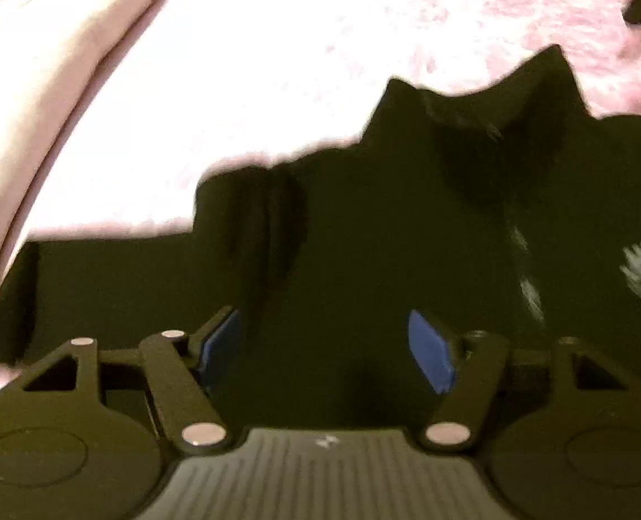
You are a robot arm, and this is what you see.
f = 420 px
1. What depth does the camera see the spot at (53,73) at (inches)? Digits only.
18.4
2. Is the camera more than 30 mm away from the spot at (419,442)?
Yes
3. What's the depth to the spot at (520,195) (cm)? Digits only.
25.5
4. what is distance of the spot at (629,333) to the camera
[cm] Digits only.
19.3
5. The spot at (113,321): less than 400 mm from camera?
Yes
